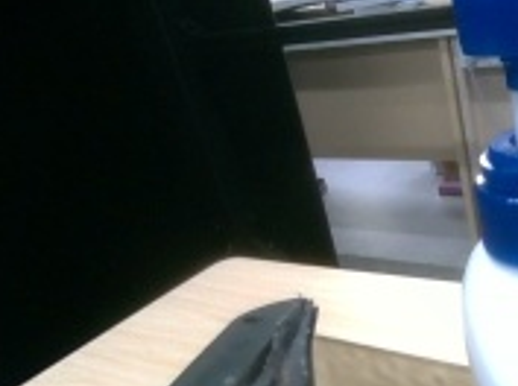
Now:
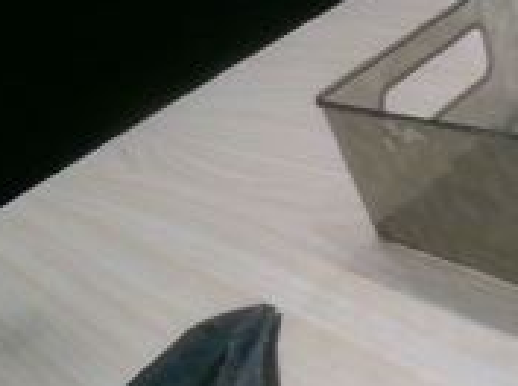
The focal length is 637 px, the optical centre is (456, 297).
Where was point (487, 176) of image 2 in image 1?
out of view
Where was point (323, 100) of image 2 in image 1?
out of view
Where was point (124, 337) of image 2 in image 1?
out of view
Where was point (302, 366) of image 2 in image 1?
out of view
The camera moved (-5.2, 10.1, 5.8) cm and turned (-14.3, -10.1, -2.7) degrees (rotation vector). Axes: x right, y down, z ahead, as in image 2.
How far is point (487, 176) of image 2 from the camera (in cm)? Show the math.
Match in image 1: out of view, so can't triangulate
Depth: about 23.2 cm
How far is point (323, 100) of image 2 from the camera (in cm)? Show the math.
Match in image 1: out of view, so can't triangulate
Depth: about 27.6 cm
